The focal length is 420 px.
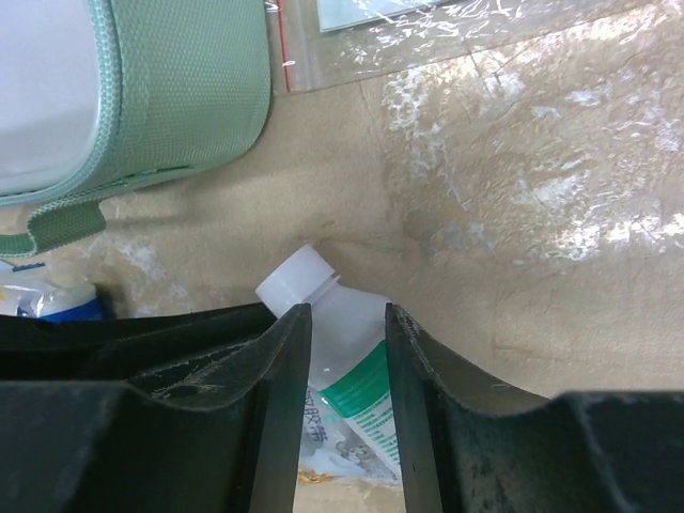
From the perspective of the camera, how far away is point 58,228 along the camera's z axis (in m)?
0.157

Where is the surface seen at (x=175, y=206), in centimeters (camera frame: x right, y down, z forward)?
(-8.5, -2.7, 20.3)

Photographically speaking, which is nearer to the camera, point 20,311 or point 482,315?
point 482,315

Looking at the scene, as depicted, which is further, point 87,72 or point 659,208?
point 87,72

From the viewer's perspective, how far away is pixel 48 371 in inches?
4.86

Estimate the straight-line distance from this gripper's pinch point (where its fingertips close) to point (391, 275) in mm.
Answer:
37

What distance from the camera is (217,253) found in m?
0.204

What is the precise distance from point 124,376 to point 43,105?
0.146 meters

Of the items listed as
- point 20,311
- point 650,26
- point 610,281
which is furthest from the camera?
point 20,311

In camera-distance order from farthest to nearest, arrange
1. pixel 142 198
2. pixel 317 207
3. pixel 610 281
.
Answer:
pixel 142 198, pixel 317 207, pixel 610 281

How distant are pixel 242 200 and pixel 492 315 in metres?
0.119

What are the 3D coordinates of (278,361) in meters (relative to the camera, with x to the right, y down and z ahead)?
(-0.016, 0.022, 0.092)

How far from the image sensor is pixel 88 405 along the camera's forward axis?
0.033 metres

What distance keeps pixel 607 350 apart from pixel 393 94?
0.416 ft

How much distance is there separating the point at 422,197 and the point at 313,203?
4.7cm

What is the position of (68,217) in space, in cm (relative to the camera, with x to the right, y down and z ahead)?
(-10.9, -1.8, 16.1)

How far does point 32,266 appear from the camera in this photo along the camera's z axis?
251mm

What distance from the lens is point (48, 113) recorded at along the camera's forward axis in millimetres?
198

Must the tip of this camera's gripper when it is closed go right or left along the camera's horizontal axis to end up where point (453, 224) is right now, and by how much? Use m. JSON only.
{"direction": "right", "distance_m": 0.042}

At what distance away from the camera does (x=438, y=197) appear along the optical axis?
0.162m

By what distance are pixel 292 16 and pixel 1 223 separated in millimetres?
161

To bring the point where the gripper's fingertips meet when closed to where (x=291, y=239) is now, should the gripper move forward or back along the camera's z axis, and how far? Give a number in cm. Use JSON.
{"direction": "forward", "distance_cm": 3.9}

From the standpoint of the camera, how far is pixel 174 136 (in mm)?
124

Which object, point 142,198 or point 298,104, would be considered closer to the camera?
point 298,104

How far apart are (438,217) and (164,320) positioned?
0.360ft

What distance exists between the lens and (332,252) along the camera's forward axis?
0.184 meters

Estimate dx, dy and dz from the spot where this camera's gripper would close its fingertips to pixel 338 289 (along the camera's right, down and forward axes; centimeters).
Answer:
(-0.3, -0.8, 1.5)
